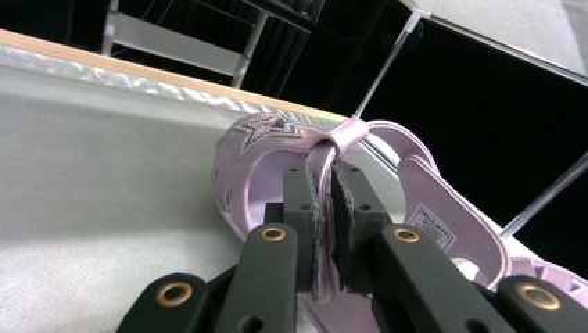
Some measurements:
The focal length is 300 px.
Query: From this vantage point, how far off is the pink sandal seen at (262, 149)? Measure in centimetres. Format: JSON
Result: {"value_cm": 13.7}
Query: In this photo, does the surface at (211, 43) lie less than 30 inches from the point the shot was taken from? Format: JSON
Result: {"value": false}
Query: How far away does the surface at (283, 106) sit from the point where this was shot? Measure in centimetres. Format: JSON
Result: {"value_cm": 44.0}
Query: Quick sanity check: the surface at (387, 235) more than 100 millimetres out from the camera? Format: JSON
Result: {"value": false}
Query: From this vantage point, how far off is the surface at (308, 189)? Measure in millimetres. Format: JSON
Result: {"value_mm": 90}
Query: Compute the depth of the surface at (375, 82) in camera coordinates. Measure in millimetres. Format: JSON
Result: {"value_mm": 464}
